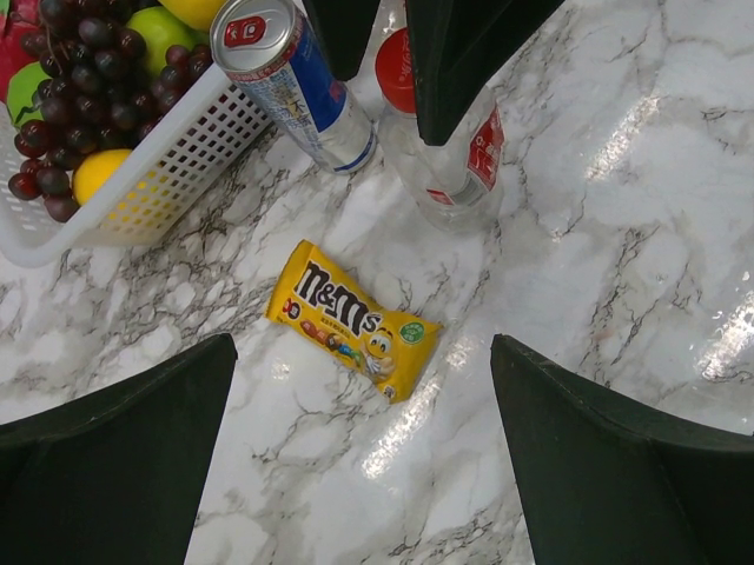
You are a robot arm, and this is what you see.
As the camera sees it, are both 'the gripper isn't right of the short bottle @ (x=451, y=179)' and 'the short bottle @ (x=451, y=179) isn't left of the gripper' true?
yes
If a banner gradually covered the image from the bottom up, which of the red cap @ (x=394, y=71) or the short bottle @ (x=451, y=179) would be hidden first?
the short bottle
